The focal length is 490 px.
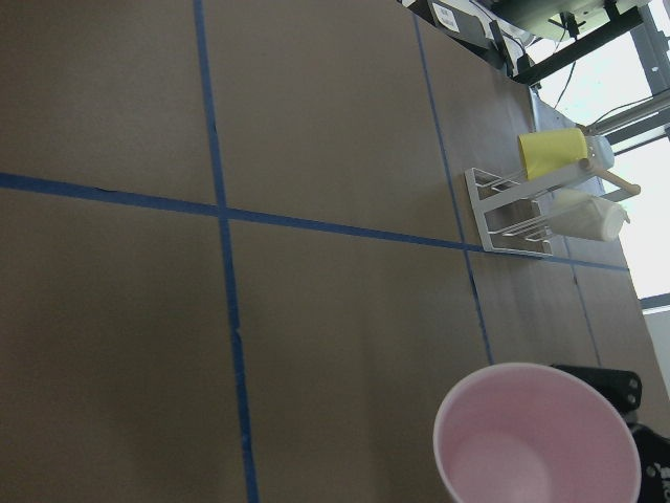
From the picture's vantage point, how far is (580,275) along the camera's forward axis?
0.989m

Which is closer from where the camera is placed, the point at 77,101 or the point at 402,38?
the point at 77,101

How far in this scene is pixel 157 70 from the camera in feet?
1.357

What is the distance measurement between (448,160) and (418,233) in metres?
0.173

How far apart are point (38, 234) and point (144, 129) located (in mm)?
122

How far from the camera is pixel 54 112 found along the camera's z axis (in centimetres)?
34.4

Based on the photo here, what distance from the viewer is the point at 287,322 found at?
0.435 metres

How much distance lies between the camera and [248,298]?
414 millimetres

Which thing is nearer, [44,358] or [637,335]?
[44,358]

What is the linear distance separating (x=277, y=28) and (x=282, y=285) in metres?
0.295

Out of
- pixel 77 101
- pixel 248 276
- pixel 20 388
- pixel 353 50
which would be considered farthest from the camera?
pixel 353 50

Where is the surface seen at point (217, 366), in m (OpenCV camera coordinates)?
(-0.091, 0.086, 0.376)

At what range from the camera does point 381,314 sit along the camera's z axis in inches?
20.79

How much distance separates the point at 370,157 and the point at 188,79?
0.238 meters

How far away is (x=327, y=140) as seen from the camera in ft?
1.789

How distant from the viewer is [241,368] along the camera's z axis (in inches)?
15.37

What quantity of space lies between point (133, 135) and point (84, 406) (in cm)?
20.3

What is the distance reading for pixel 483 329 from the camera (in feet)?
2.187

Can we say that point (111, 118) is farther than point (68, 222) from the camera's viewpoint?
Yes

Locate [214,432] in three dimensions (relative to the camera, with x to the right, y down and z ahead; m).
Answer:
(-0.090, 0.131, 0.359)

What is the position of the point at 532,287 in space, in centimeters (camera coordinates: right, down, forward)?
(32.9, 5.5, 81.4)

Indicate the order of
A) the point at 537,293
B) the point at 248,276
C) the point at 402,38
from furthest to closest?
the point at 537,293 > the point at 402,38 > the point at 248,276

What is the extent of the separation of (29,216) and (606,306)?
108.0cm
